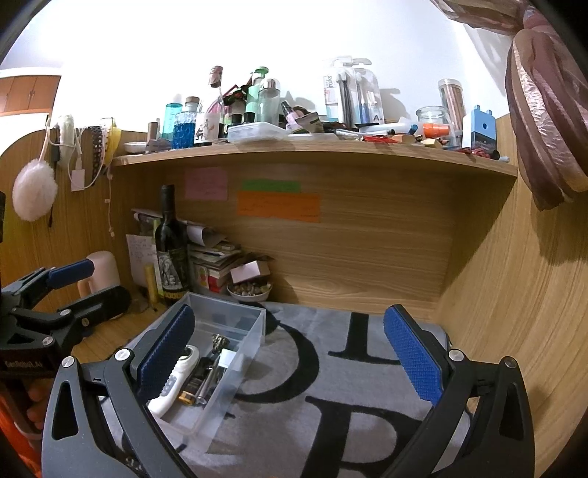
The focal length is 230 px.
Q1. Can you tell me which is farther away, point (393, 202) or point (396, 314)?
A1. Point (393, 202).

Q2. Depth estimate for point (449, 118), please. Report lengths in centimeters.
A2. 27.3 centimetres.

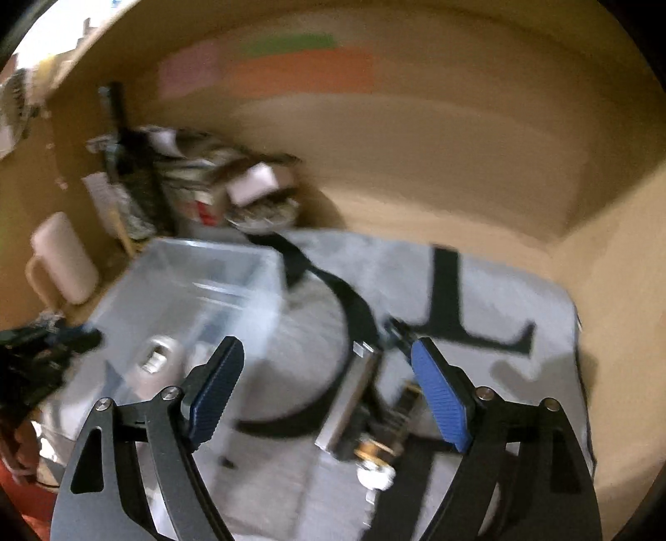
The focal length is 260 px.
Q3. Can you tell me which is farther away, point (455, 438) or point (282, 415)?
A3. Point (282, 415).

Q4. Depth estimate for point (302, 442), please. Report lengths in centimeters.
A4. 17.6 centimetres.

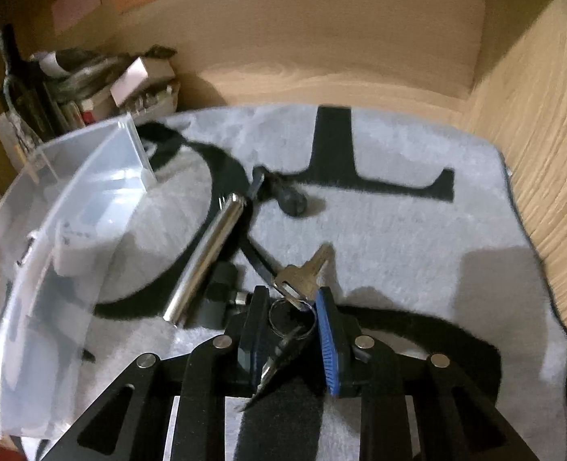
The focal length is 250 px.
Q5. Can you tell me which is farther away, point (444, 233) or point (164, 321)?
A5. Point (444, 233).

Q6. Depth estimate for point (121, 368), please. Report lengths in centimeters.
A6. 11.6 centimetres.

